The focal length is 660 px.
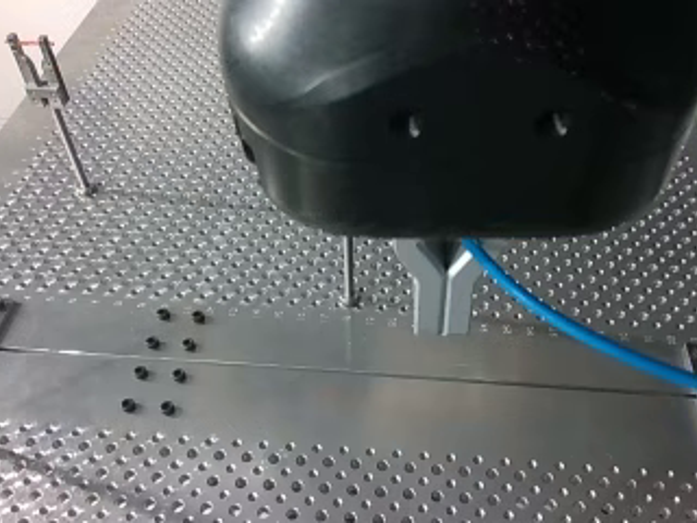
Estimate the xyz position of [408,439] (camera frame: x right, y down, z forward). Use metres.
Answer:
(0.045, 0.135, 0.496)

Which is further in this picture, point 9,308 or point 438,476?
point 9,308

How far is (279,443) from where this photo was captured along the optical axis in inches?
19.56

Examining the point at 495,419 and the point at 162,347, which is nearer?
the point at 495,419

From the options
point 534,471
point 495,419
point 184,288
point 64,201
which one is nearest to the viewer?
point 534,471

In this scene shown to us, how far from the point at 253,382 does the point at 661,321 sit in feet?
1.163

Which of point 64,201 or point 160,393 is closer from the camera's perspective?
point 160,393

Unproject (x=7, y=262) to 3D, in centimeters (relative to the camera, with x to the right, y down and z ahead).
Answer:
(-31.2, 0.1, 63.1)

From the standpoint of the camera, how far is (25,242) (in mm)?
649

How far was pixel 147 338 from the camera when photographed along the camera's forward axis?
56.6 centimetres

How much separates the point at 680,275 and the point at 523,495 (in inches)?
10.98

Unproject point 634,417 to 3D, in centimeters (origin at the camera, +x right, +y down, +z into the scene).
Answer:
(22.3, 12.2, 50.2)

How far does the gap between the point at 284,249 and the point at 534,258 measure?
23.9cm

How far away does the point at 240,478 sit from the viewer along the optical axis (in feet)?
1.570

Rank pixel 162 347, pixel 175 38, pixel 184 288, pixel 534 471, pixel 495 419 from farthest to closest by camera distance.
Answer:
pixel 175 38 > pixel 184 288 > pixel 162 347 > pixel 495 419 > pixel 534 471

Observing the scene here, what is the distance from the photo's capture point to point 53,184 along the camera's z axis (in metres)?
0.707

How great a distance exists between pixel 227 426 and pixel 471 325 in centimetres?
22.0

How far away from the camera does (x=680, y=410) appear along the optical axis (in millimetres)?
505

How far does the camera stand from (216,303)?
59.1cm

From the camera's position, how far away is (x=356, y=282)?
605mm

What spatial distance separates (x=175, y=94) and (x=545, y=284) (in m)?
0.498

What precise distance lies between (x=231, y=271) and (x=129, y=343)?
4.34 inches

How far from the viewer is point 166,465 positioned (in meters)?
0.486
